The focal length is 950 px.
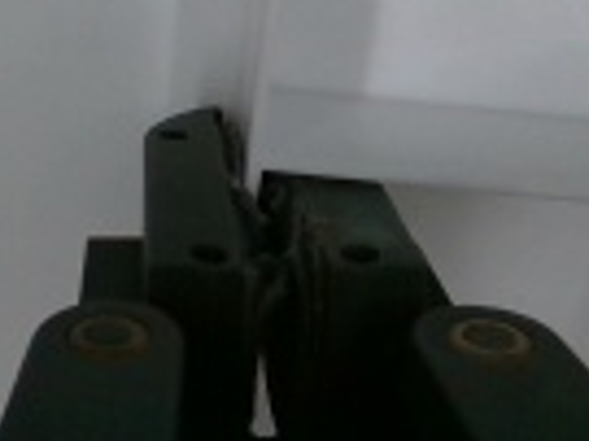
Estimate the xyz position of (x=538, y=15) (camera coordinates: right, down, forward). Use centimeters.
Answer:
(3.4, -3.0, 14.0)

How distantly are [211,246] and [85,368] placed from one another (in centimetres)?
1.9

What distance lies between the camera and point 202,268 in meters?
0.078

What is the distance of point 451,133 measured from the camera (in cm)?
11.7

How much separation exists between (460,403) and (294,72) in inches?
3.05

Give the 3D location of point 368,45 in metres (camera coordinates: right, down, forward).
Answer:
(0.010, -0.025, 0.138)

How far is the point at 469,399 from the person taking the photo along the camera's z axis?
67 millimetres

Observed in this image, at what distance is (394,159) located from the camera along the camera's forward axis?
10.3 cm

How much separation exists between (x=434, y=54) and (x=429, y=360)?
0.078 m

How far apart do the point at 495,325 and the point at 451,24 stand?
0.073 m

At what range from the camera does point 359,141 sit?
107 millimetres

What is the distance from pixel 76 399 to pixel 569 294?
9.9 cm

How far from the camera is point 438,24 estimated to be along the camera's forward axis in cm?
13.9

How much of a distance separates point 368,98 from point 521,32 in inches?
0.97

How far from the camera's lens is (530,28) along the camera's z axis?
140mm

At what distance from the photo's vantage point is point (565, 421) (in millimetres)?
65

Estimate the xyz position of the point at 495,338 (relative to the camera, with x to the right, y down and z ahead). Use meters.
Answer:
(0.015, 0.009, 0.075)

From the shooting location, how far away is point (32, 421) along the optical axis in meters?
0.061
